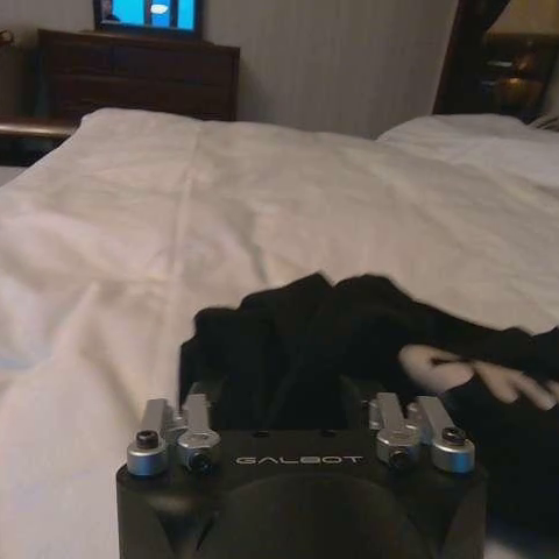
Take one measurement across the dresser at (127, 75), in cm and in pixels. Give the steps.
True size ≈ 111.2 cm
Endpoints: (43, 74), (237, 77)
Apparent size = sqrt((237 - 43)^2 + (77 - 74)^2) = 194 px
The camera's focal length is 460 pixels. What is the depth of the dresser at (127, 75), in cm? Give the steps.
Depth = focal length * true size / apparent size = 460 * 111.2 / 194 = 263.7 cm
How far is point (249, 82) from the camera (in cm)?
319.0
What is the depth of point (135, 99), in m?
2.720
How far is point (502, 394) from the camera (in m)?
0.231
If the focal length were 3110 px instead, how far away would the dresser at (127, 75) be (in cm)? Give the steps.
Depth = focal length * true size / apparent size = 3110 * 111.2 / 194 = 1782.6 cm
